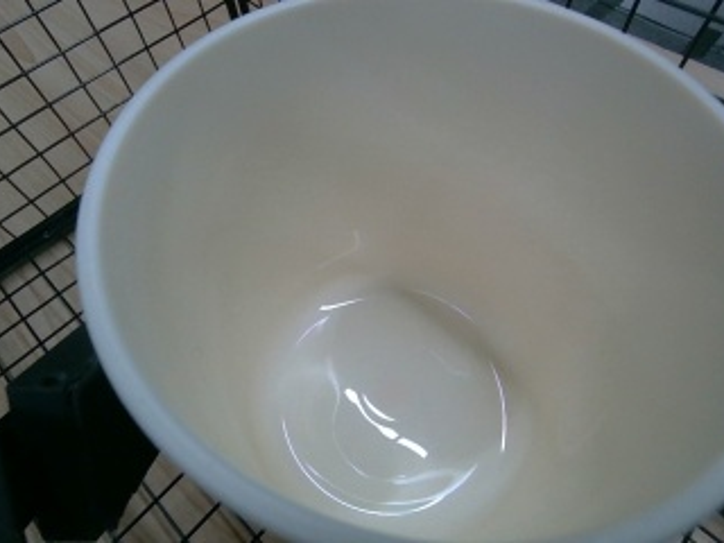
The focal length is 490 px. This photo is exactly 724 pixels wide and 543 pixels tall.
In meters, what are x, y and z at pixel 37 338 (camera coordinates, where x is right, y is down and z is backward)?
(-0.109, 0.022, -0.163)

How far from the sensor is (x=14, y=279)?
176 millimetres

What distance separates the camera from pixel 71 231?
186 millimetres

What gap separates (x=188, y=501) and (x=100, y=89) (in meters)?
0.192

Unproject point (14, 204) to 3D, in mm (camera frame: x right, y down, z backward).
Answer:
(-140, -27, -196)

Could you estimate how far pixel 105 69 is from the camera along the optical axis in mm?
238

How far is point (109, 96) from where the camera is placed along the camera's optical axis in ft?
0.743

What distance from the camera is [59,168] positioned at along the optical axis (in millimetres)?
205

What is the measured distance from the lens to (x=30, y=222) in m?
0.191

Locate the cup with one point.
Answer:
(446,272)

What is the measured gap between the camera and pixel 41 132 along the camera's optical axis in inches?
8.53

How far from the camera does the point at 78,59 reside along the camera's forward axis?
24.2cm
